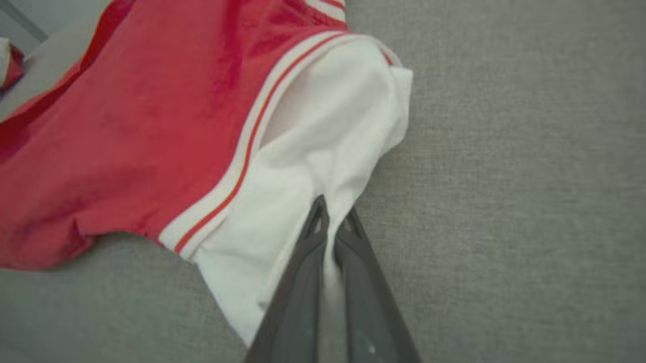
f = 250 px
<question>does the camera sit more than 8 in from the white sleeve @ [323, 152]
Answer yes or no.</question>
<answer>no</answer>
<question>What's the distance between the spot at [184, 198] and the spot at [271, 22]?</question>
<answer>3.8 in</answer>
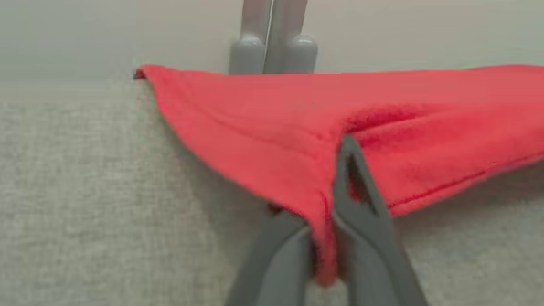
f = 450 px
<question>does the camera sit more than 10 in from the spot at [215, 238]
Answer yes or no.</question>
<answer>no</answer>
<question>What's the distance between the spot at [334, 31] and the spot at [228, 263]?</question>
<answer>16.3 in</answer>
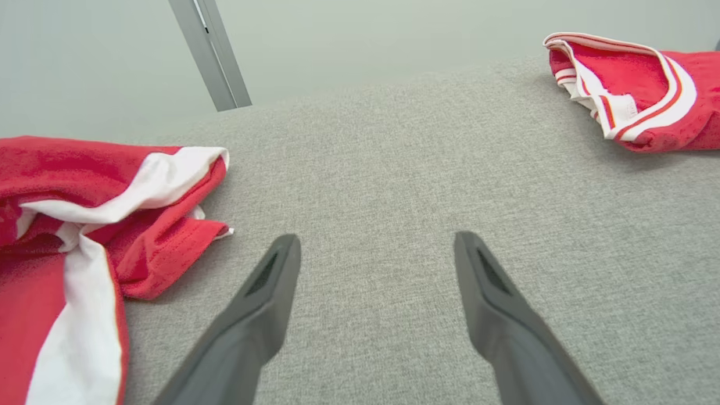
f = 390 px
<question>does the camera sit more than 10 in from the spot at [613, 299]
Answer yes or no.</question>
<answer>no</answer>
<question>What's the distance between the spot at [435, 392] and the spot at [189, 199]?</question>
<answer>7.0 in</answer>
